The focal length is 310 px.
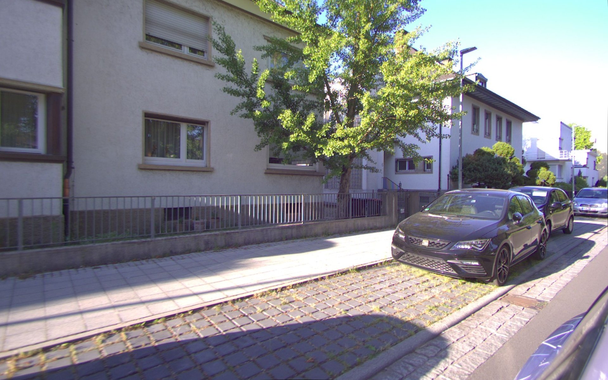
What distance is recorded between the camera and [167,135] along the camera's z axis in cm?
933

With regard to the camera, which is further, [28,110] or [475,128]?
[475,128]

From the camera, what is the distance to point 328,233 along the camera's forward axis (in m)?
8.62

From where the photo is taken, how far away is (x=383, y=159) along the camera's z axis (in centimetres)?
2198

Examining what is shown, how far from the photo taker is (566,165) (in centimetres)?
4120

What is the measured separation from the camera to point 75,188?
7.41m

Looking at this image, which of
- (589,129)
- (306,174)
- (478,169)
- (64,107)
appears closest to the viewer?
(64,107)

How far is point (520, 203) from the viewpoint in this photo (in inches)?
228

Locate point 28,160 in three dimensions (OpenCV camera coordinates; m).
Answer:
(-5.36, -0.50, 6.20)

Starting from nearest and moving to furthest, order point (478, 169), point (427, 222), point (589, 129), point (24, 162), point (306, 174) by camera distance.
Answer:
point (427, 222), point (24, 162), point (306, 174), point (478, 169), point (589, 129)

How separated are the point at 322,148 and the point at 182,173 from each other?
161 inches

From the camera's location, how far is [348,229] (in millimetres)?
9170

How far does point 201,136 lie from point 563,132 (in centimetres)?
4711

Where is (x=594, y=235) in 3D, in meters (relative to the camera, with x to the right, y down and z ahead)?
(9.12, 1.45, 9.74)

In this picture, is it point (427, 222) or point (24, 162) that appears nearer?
point (427, 222)

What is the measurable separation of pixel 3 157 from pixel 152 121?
11.8 ft

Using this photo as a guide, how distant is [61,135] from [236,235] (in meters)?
4.66

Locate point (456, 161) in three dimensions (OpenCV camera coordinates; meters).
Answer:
(10.15, -1.55, 20.39)

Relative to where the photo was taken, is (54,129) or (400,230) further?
(54,129)

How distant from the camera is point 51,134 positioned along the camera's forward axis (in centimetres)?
645

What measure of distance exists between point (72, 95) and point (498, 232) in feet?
29.5

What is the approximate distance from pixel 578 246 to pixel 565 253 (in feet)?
4.48

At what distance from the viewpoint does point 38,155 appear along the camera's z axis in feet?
20.6
